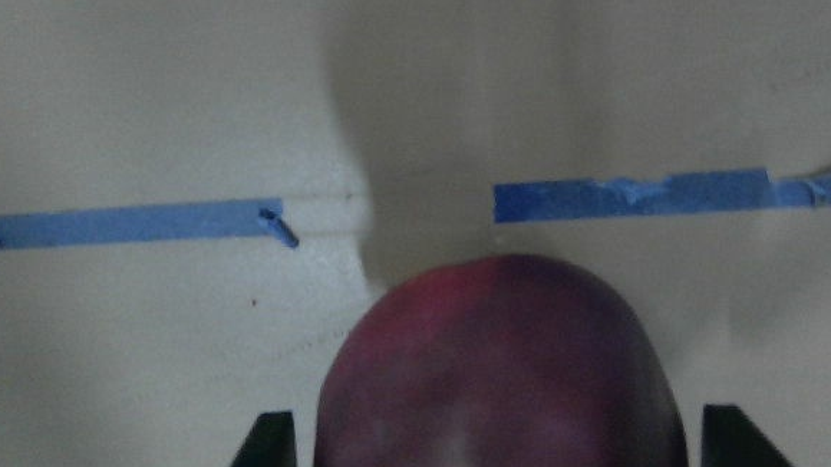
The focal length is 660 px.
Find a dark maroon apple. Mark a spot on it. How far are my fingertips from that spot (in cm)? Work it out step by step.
Where the fingertips would meet: pixel (495, 427), depth ≈ 16.0 cm
Dark maroon apple: pixel (497, 397), depth ≈ 12.3 cm
Forward = object depth - fingertip depth = 12.3 - 16.0 = -3.7 cm
Right of the fingertips ≈ -0.2 cm
Down from the fingertips ≈ -1.9 cm
Distance = √(forward² + right² + down²) = √((-3.7)² + (-0.2)² + (-1.9)²) = 4.2 cm
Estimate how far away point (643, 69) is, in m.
0.14
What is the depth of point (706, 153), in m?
0.14
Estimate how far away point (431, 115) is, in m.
0.14
